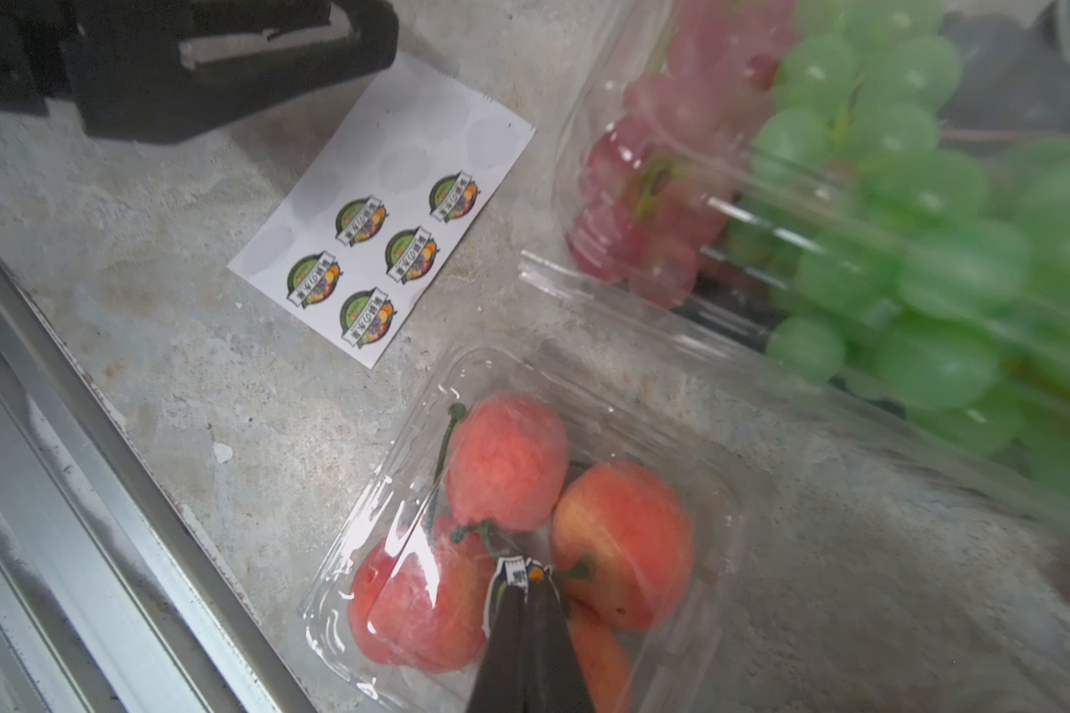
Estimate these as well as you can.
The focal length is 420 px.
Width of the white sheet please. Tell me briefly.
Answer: The white sheet measures 7.4 centimetres across.
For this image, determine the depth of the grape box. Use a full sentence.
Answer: Seen from the camera, the grape box lies at a depth of 8.6 centimetres.
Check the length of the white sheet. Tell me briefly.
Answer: Along its longest axis, the white sheet measures 12.1 centimetres.
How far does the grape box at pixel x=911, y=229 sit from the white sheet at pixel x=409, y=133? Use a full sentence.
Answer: The real-world distance between the white sheet and the grape box is approximately 17.7 centimetres.
